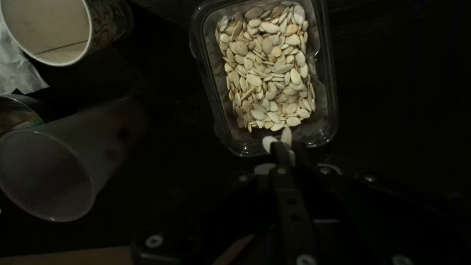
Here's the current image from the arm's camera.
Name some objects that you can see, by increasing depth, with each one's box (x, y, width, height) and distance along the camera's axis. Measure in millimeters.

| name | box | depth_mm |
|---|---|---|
| clear plastic container | [190, 0, 147, 157] | 338 |
| white tissue | [0, 14, 49, 80] | 385 |

